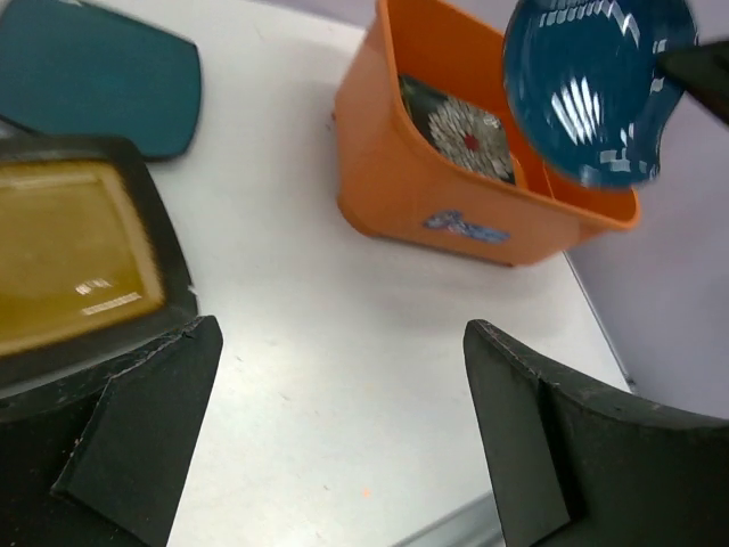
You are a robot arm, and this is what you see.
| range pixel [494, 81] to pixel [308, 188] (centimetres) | 33 |
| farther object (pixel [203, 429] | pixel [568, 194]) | pixel [568, 194] |
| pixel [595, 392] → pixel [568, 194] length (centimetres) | 66 |
